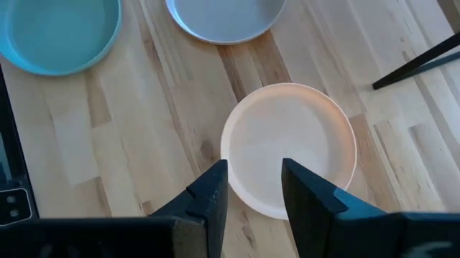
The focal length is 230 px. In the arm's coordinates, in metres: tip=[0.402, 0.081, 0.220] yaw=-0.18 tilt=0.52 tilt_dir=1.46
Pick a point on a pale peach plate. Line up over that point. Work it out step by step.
Pale peach plate: pixel (288, 122)
Spot straight below the gripper: (247, 168)
Gap right in the picture ≈ 0.060 m
Gap up in the picture ≈ 0.067 m
Picture right, in the arm's axes = (cos(yaw), sin(yaw)) = (cos(-0.18), sin(-0.18)) = (0.984, -0.179)
Picture up, in the arm's axes = (-sin(yaw), cos(yaw)) = (0.179, 0.984)
Move = gap right × picture right + gap up × picture up = 0.060 × (0.984, -0.179) + 0.067 × (0.179, 0.984) = (0.071, 0.055) m
Goal = tip + move = (0.402, 0.081) + (0.071, 0.055) = (0.473, 0.136) m
Distance to move = √(0.071² + 0.055²) = 0.090 m
Lined up before moving (within 0.02 m)? 0.090 ≥ 0.02, so no
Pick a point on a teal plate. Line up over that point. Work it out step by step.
Teal plate: pixel (60, 32)
Spot straight below the gripper: (247, 168)
Gap right in the picture ≈ -0.288 m
Gap up in the picture ≈ 0.206 m
Picture right, in the arm's axes = (cos(yaw), sin(yaw)) = (cos(-0.18), sin(-0.18)) = (0.984, -0.179)
Picture up, in the arm's axes = (-sin(yaw), cos(yaw)) = (0.179, 0.984)
Move = gap right × picture right + gap up × picture up = -0.288 × (0.984, -0.179) + 0.206 × (0.179, 0.984) = (-0.247, 0.254) m
Goal = tip + move = (0.402, 0.081) + (-0.247, 0.254) = (0.155, 0.335) m
Distance to move = √((-0.247)² + 0.254²) = 0.354 m
Lined up before moving (within 0.02 m)? 0.354 ≥ 0.02, so no
